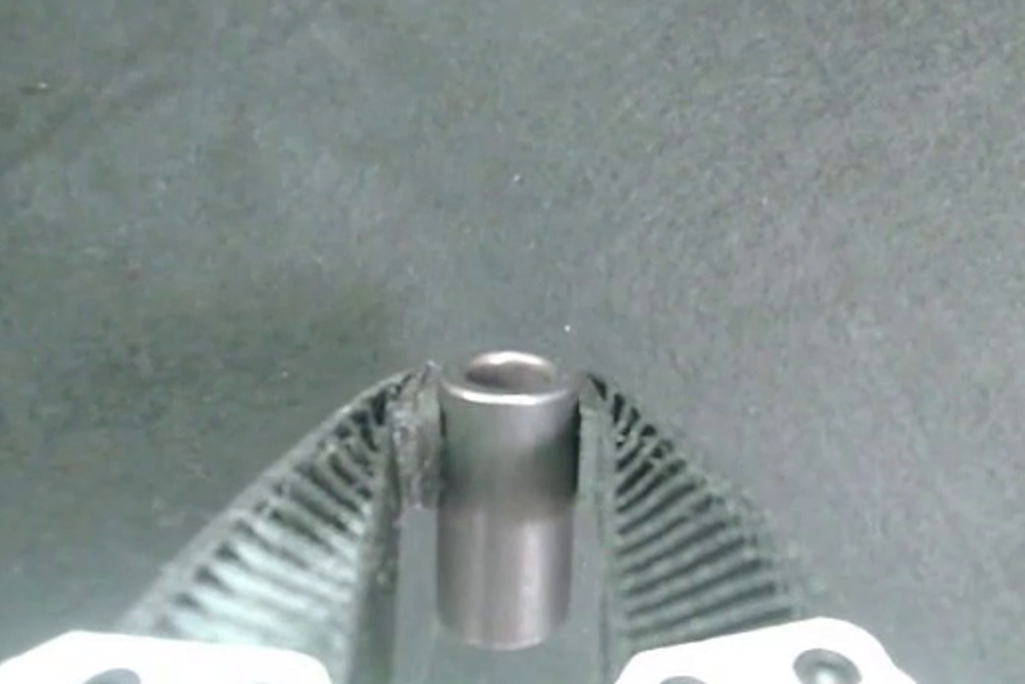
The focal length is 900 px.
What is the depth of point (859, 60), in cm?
18.0
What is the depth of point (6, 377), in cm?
18.9
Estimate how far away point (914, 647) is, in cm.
17.9
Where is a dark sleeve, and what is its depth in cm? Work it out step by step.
Location: (500, 554)
Endpoints: (509, 351), (509, 649)
Size in the image = 649 - 351 = 298 px
True size ~ 4.2 cm
Depth = focal length * true size / size in the image = 900 * 4.2 / 298 = 12.7 cm
